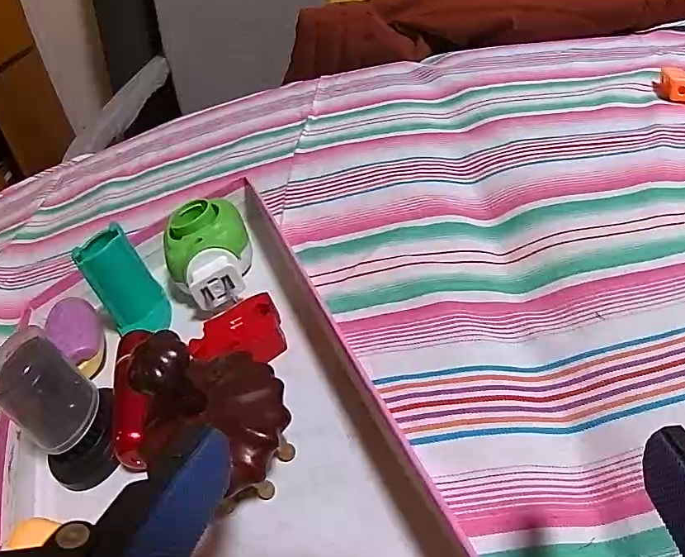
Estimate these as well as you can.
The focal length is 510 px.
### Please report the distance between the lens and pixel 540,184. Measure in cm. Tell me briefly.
From where the picture was taken, pixel 540,184 is about 28.2 cm away.

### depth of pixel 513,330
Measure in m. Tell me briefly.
The depth of pixel 513,330 is 0.215 m.

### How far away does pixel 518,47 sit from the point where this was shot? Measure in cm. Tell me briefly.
The distance from the camera to pixel 518,47 is 46.3 cm.

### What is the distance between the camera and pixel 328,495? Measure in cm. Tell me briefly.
From where the picture was taken, pixel 328,495 is about 17.4 cm away.

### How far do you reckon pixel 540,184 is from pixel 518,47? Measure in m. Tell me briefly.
Pixel 540,184 and pixel 518,47 are 0.265 m apart.

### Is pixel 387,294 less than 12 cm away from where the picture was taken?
no

